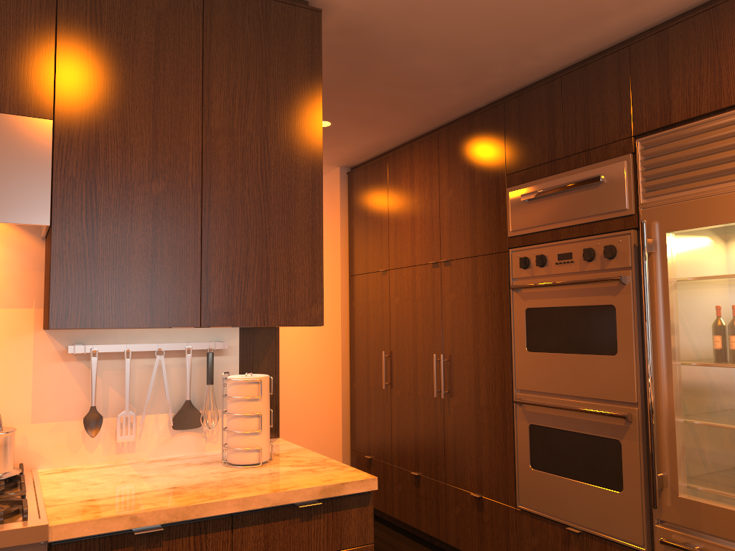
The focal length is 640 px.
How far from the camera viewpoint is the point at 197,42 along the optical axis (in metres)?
2.13

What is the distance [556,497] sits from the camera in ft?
9.71

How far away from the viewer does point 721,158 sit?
233 cm

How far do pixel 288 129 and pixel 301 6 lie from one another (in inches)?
18.6

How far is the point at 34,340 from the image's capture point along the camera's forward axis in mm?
2099

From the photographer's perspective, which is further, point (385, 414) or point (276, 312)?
point (385, 414)

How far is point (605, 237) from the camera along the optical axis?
2778 millimetres

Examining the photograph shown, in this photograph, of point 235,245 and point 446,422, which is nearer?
point 235,245

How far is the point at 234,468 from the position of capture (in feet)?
6.81

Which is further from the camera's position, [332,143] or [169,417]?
[332,143]

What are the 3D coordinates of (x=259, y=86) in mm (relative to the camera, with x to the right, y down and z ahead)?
(-378, -662, 2228)

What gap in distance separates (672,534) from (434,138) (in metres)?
2.47

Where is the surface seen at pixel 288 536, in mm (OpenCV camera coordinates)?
(-223, 739, 1804)

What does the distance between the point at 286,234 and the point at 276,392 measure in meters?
0.75

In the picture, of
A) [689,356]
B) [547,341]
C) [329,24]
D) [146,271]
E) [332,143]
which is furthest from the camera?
[332,143]

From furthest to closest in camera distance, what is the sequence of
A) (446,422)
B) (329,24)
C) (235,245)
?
(446,422)
(329,24)
(235,245)

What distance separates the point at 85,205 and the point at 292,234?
674 mm

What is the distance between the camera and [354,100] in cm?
345

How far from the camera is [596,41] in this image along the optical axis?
2763 mm

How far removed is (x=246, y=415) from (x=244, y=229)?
620mm

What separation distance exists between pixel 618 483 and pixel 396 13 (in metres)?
2.13

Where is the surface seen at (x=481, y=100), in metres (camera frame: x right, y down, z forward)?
(0.62, -0.96, 3.49)

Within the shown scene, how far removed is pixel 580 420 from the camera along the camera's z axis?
2.85m
